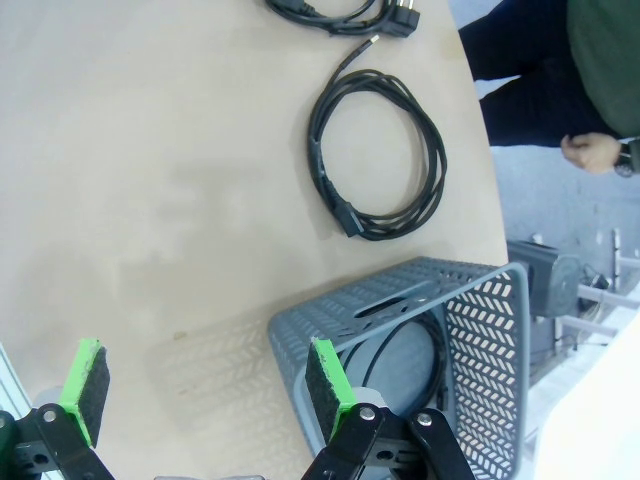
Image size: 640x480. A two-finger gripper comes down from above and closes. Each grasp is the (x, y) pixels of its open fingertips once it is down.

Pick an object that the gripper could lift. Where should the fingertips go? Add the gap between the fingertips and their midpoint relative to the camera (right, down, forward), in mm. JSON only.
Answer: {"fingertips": [[313, 220], [366, 193]], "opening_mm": 60, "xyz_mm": [20, -39, 344]}

